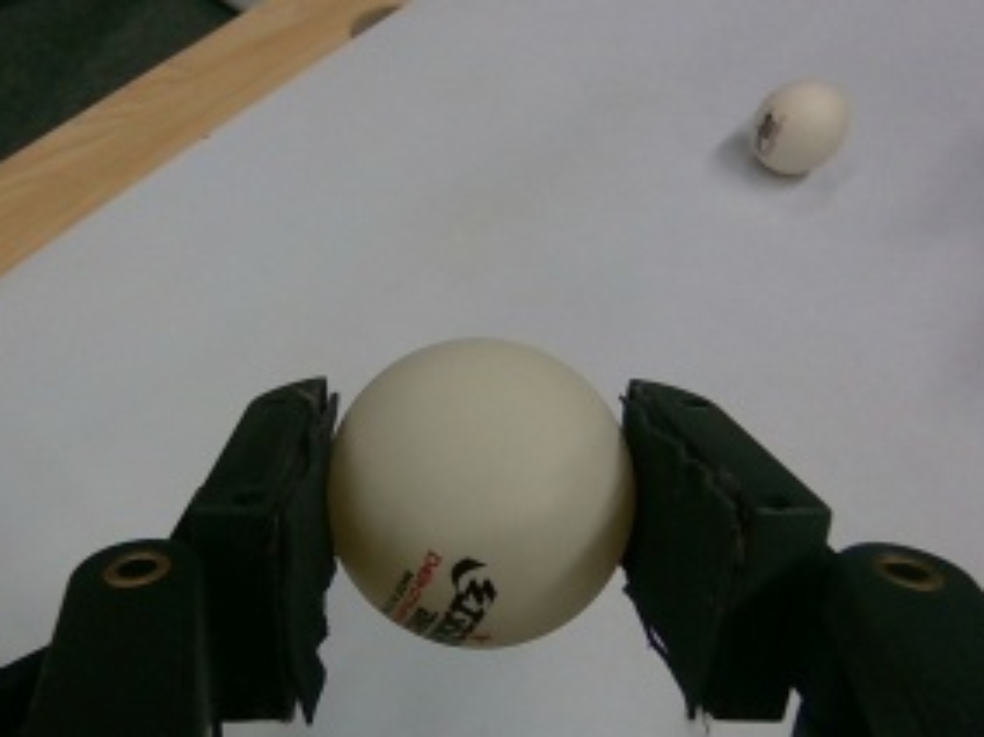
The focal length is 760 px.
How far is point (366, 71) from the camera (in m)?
0.41
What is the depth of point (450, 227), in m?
0.35
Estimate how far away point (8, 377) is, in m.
0.31
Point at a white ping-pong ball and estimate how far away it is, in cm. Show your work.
Location: (804, 112)
Opposite edges: (756, 128), (846, 128)
Apparent span = 846 - 756 = 90 px
Actual span ≈ 3.7 cm
Distance = focal length × actual span / apparent span = 760 × 3.7 / 90 = 31.2 cm
